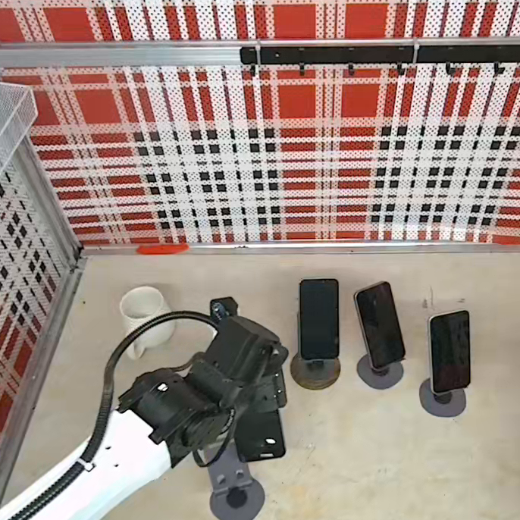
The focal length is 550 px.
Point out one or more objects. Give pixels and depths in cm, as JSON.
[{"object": "black phone green edge", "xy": [320, 299], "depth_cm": 94.8}, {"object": "black phone right stand", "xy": [449, 368], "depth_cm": 92.2}, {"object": "red round disc", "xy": [146, 249], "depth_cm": 123.6}]
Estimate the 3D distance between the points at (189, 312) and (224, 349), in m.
0.13
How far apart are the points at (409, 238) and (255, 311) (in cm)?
40.4
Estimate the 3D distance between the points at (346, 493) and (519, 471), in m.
0.29
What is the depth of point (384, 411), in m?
1.00
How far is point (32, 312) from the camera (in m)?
1.13
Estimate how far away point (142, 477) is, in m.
0.49
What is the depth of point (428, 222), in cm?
125.8
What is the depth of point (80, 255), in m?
1.26
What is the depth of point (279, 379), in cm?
70.5
